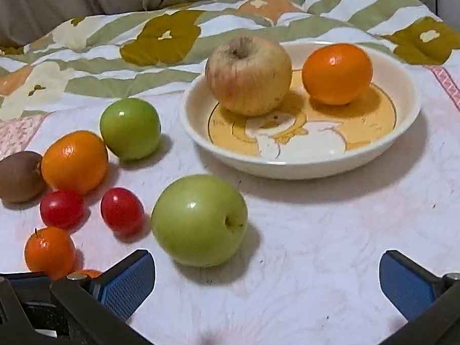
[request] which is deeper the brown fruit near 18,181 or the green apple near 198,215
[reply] the brown fruit
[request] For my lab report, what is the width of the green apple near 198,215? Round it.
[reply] 5 cm
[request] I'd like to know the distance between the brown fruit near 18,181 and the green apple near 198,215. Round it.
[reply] 19 cm
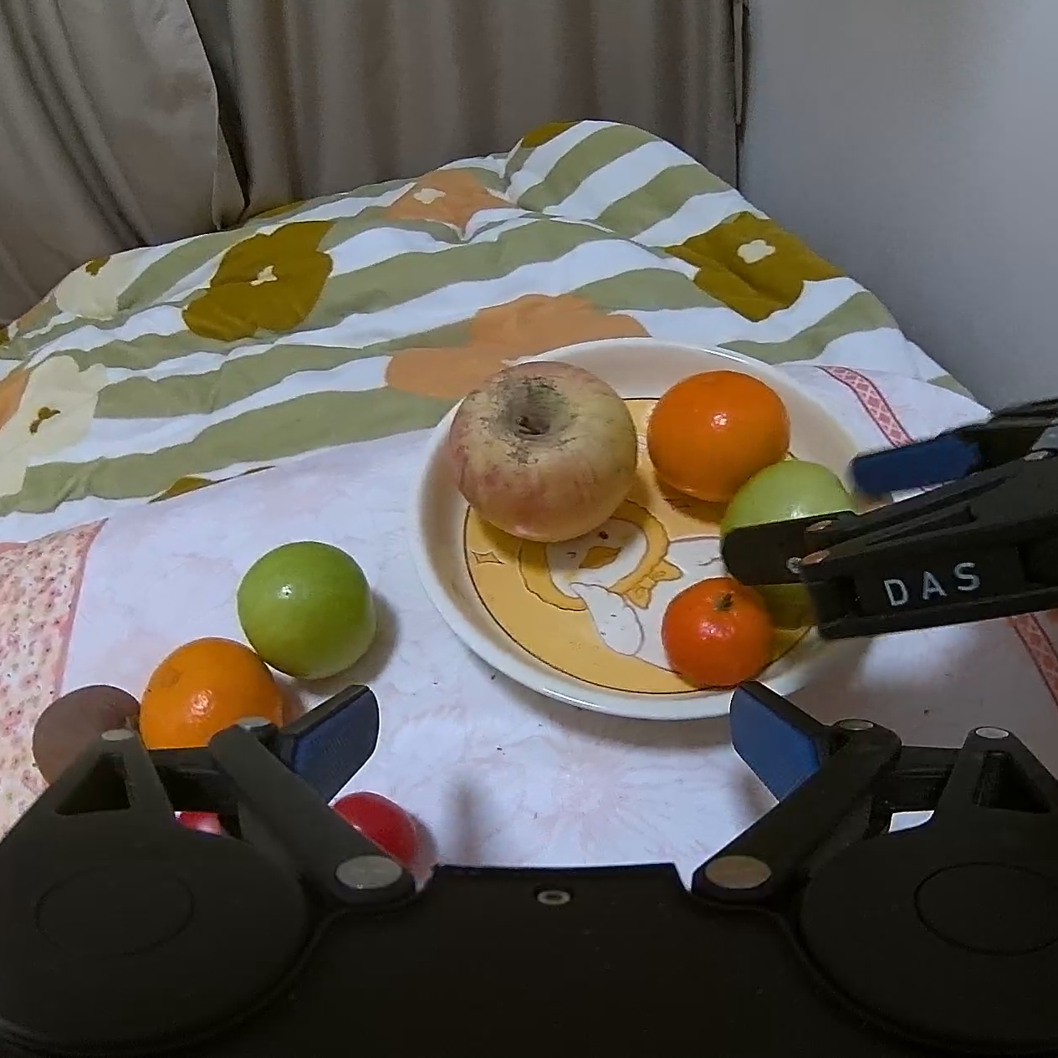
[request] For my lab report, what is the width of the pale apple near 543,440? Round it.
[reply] 7 cm
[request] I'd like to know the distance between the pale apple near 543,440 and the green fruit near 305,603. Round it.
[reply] 10 cm
